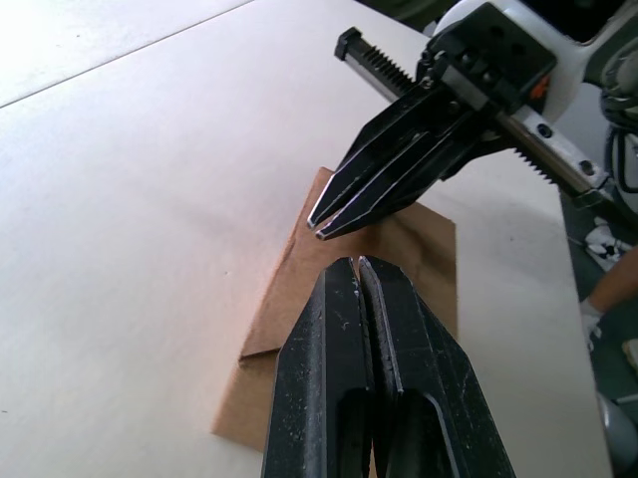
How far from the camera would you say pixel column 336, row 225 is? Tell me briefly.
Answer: Approximately 5.0 in.
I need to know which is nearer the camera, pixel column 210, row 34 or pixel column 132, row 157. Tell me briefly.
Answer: Pixel column 132, row 157, it seems.
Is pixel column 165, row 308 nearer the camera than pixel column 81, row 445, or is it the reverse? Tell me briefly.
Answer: Closer: pixel column 81, row 445
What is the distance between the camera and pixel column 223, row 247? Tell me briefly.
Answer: 8.0 in, roughly.
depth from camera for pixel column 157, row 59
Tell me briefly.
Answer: Looks like 11.7 in.
